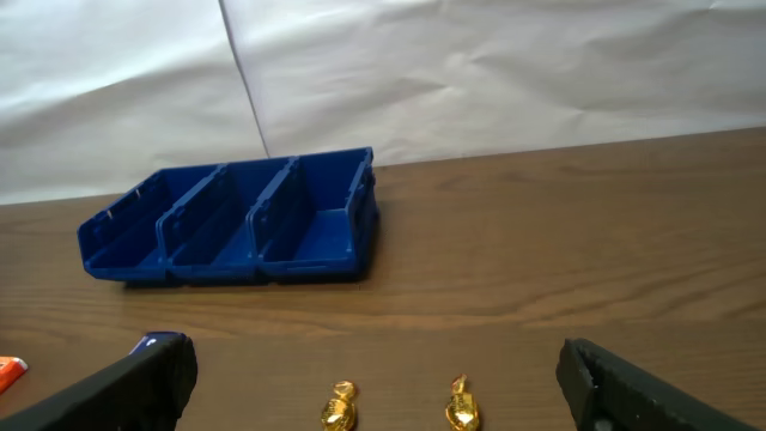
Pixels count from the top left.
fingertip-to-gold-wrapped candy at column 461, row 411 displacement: 4.8 cm to the right, 14.5 cm down, 8.4 cm forward
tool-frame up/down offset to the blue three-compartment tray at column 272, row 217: 11.4 cm down
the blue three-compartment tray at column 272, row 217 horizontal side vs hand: left
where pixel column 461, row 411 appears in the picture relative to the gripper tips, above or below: below
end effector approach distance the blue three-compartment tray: 27.8 cm
